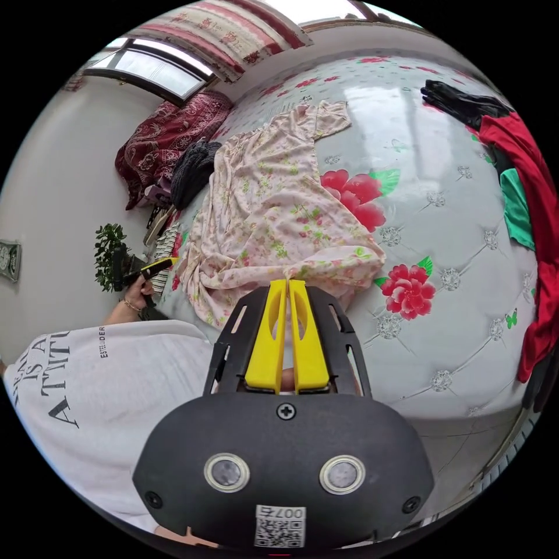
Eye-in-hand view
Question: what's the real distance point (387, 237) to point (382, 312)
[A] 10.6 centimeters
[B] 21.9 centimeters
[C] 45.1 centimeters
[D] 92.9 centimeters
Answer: A

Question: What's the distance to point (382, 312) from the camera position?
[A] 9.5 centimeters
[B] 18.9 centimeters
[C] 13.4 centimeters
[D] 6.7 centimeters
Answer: B

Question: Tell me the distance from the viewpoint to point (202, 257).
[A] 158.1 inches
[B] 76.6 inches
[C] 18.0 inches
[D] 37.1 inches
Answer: C

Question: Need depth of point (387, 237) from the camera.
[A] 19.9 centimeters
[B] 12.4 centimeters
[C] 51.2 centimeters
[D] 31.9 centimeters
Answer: A

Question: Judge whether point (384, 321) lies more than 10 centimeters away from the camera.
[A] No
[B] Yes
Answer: B

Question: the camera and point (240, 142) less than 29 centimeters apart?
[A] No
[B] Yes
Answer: A

